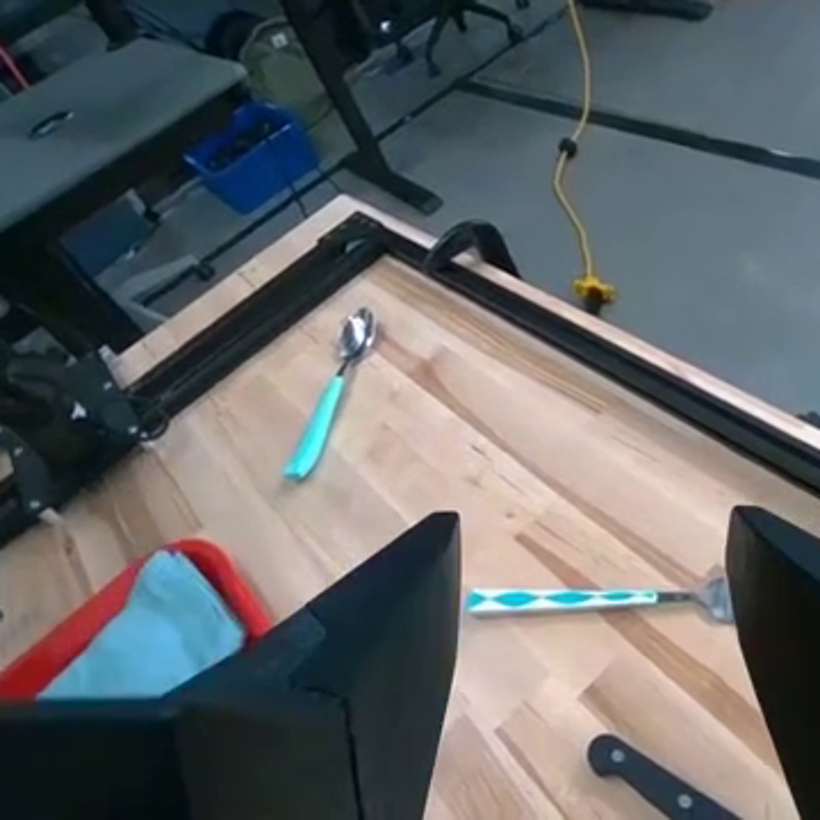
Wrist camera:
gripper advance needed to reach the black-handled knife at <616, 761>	20.0cm.
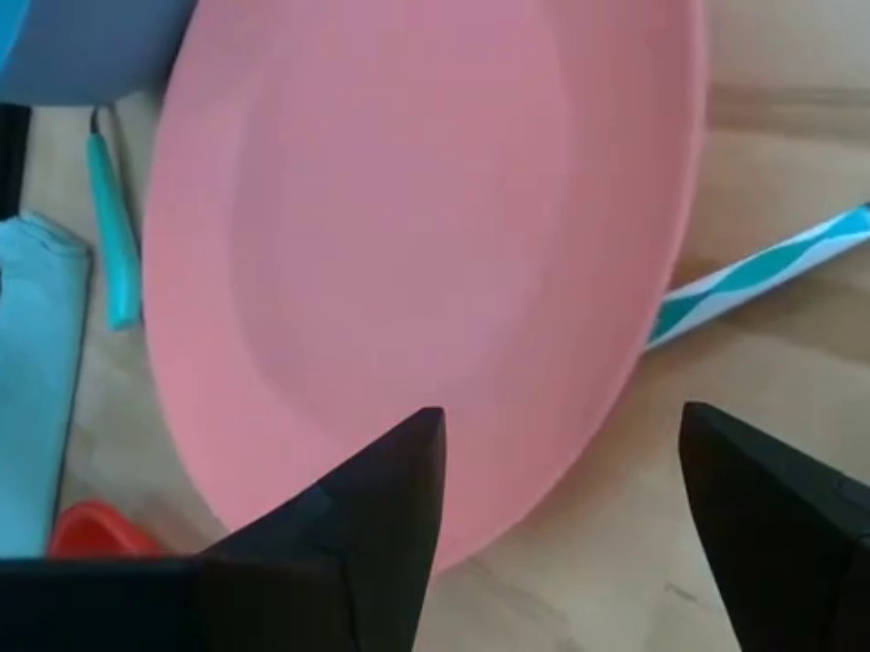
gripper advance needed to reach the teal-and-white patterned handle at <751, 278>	2.8cm.
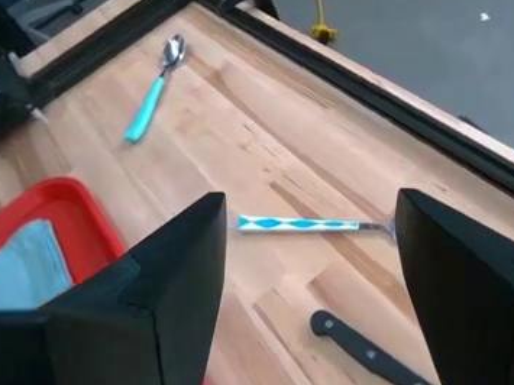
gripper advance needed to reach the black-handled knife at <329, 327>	20.8cm.
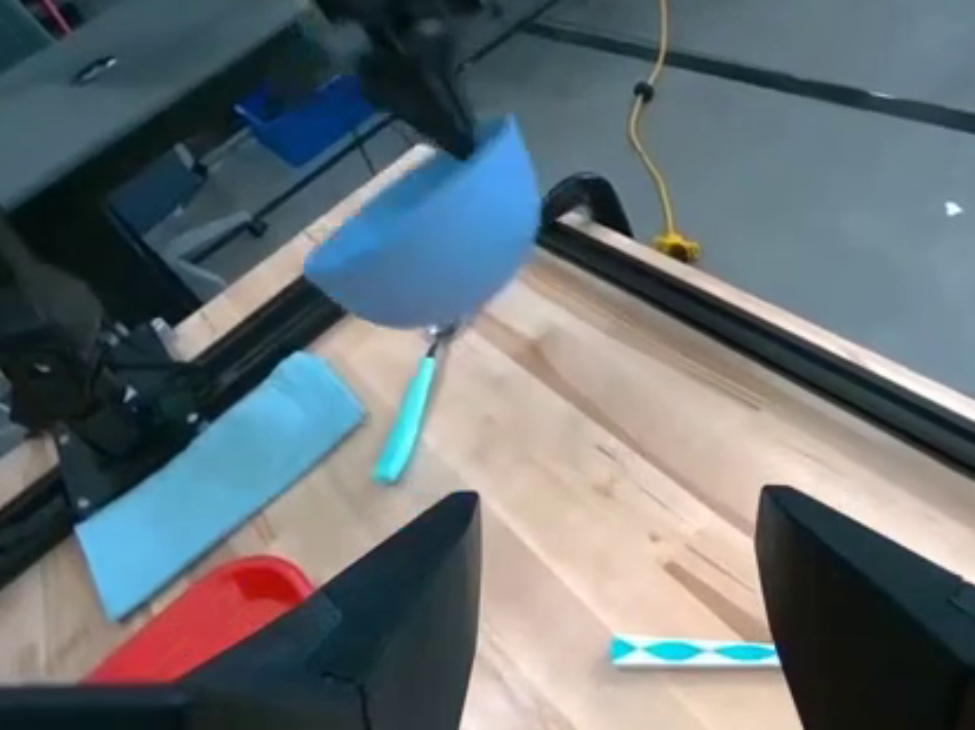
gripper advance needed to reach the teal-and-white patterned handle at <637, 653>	21.9cm.
